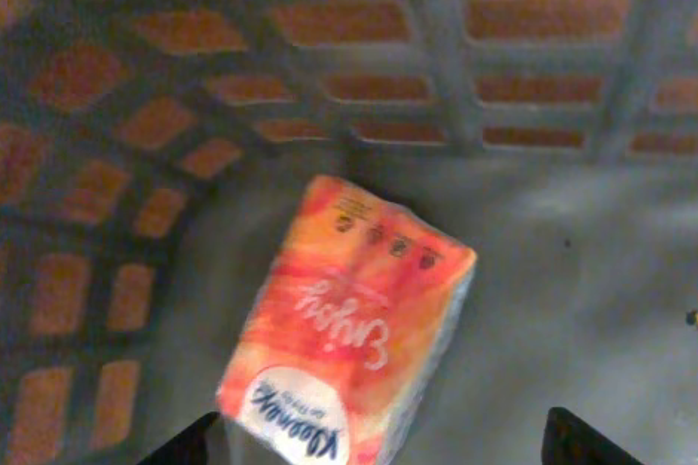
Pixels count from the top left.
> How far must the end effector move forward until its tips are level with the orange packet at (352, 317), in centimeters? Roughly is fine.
Around 4 cm to go.
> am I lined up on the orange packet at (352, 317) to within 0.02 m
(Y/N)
Y.
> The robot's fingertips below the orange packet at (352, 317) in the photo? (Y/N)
Y.
